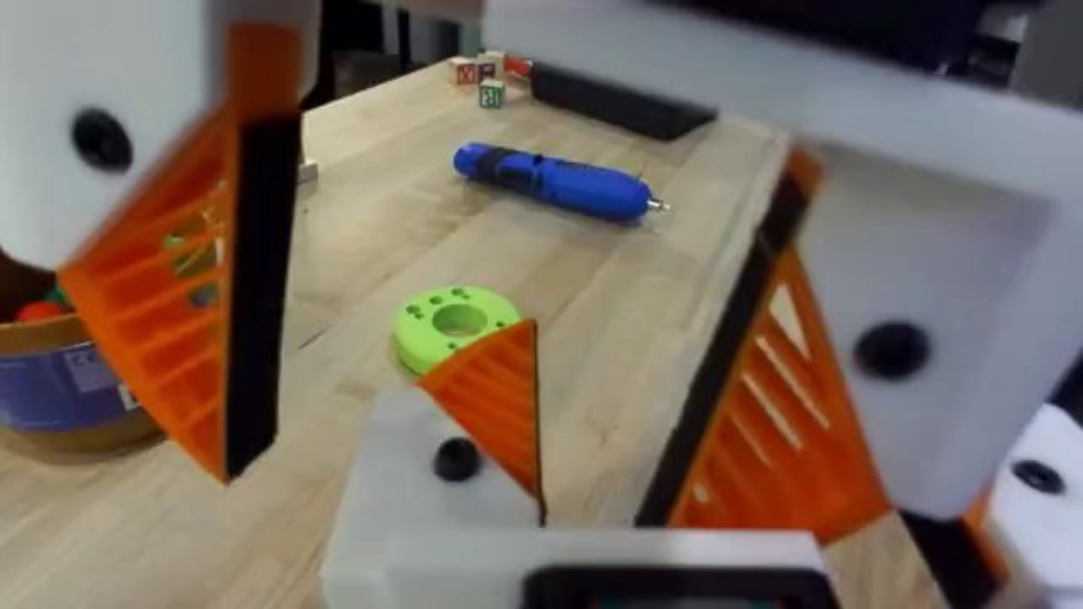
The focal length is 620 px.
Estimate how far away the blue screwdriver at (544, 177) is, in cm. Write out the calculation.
Physical size: about 22.5 cm
Edge pixels: (454, 155), (667, 209)
Apparent size = sqrt((667 - 454)^2 + (209 - 155)^2) = 220 px
Depth = focal length * physical size / apparent size = 620 * 22.5 / 220 = 63.4 cm
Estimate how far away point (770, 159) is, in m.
0.763
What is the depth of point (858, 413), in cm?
11.6
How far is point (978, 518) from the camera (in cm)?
12.9
